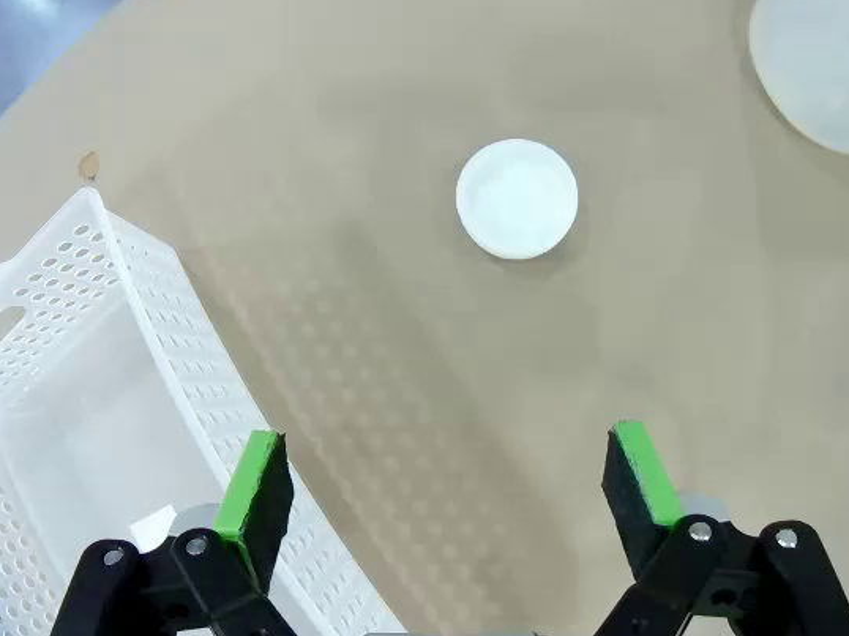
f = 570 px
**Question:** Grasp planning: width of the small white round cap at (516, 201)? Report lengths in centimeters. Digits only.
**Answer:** 5.4

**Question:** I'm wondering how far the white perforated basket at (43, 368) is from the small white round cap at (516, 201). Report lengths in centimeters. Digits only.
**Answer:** 27.6

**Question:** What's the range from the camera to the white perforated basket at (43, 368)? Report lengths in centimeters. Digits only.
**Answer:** 26.7

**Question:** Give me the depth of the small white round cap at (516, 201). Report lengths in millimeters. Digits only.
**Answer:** 249

